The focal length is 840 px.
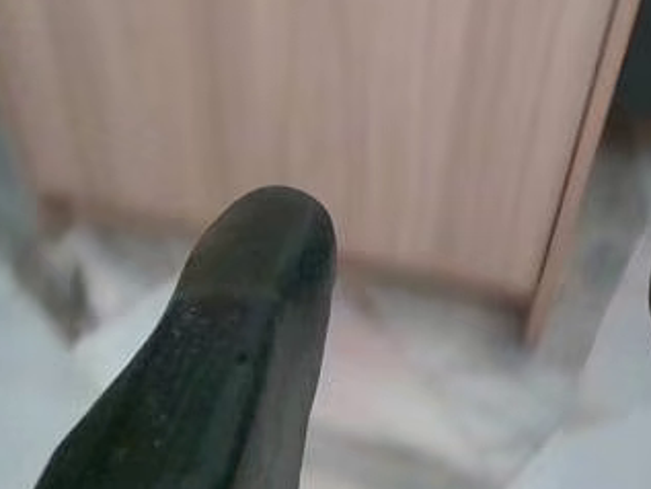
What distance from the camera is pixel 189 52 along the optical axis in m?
0.738

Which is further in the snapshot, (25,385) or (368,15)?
(25,385)

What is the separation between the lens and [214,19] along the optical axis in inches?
27.83

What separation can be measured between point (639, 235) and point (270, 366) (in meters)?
1.029

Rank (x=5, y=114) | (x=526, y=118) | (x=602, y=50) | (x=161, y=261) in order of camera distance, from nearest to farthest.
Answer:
1. (x=602, y=50)
2. (x=526, y=118)
3. (x=5, y=114)
4. (x=161, y=261)

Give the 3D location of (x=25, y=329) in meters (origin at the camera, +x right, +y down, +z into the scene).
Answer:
(-0.302, 0.086, 0.903)

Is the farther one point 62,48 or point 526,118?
point 62,48

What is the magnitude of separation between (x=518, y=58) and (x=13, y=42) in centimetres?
45.4

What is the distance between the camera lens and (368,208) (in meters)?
0.808

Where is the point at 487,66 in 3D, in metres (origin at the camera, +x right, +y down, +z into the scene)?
(0.132, -0.144, 0.663)

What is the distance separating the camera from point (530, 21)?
0.625 m

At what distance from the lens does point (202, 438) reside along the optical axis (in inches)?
2.41

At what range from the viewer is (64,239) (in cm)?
98.8

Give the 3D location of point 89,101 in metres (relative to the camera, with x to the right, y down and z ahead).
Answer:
(-0.218, -0.134, 0.812)

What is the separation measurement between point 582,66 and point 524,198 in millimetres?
149

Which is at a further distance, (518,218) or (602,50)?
(518,218)

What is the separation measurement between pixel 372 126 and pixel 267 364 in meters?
0.680

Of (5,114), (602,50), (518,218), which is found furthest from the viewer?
(5,114)

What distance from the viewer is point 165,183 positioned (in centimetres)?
86.0

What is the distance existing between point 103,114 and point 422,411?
1.381 feet

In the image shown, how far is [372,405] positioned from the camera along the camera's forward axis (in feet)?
2.748

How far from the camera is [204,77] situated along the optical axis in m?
0.752

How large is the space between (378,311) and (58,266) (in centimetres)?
35.4
